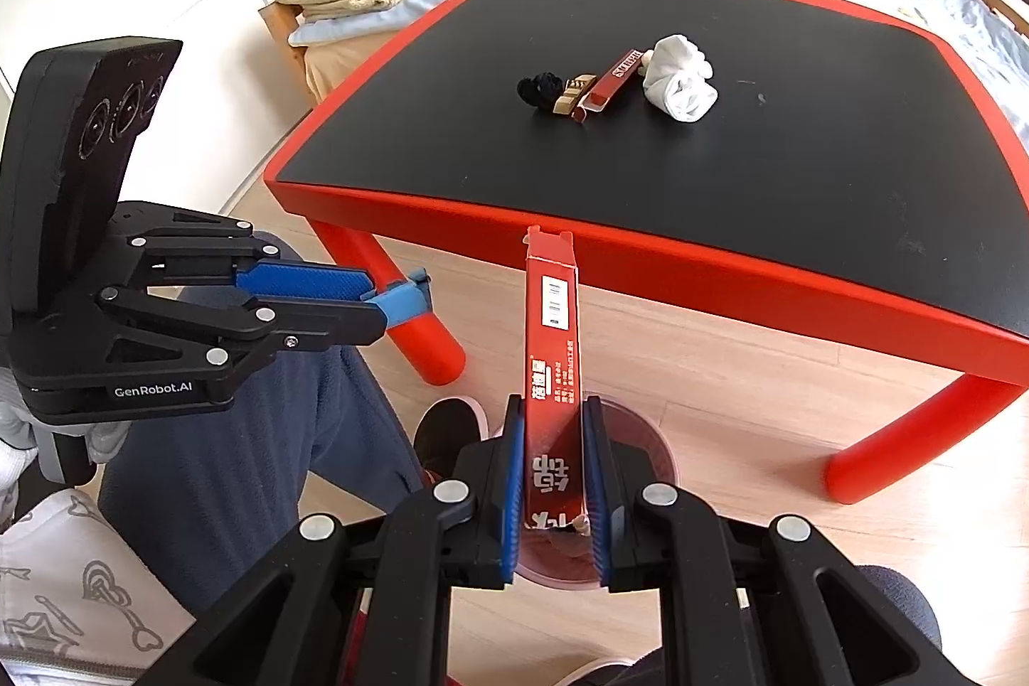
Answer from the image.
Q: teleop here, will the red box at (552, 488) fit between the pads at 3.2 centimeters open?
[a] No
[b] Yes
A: [b]
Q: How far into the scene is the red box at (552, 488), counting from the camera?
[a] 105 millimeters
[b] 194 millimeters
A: [a]
